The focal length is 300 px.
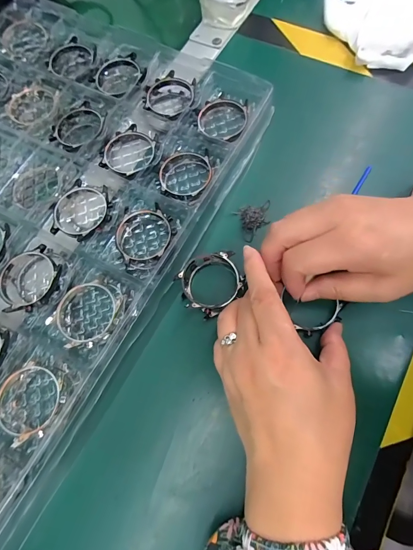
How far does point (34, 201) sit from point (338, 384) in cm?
28.3

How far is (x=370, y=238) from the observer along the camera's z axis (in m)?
0.183

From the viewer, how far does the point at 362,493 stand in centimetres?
19.9

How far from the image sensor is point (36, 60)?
1.090 feet

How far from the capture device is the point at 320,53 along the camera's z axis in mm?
331

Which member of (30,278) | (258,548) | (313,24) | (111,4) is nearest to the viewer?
(258,548)

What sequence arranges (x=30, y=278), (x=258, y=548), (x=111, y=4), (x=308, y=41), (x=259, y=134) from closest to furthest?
(x=258, y=548) → (x=30, y=278) → (x=259, y=134) → (x=308, y=41) → (x=111, y=4)

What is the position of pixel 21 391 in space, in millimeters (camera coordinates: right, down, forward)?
(-135, 86, 222)

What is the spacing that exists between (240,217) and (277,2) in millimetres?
293

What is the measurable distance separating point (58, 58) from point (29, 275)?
0.780ft

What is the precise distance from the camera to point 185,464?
206 millimetres

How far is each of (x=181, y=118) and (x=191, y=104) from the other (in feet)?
0.060

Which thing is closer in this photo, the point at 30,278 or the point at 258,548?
the point at 258,548

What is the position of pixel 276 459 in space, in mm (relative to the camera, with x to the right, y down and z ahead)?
(39, 102, 164)

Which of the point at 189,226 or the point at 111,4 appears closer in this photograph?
the point at 189,226

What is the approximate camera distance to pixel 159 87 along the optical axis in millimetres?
312

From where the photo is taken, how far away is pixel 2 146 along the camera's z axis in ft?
1.001

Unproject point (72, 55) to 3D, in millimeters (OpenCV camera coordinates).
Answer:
(-142, -233, 333)

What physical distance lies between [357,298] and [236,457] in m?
0.141

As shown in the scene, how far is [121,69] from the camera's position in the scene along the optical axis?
32.3cm

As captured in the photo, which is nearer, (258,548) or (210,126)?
(258,548)

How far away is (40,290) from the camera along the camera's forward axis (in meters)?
0.245

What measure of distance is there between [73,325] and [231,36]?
14.10 inches
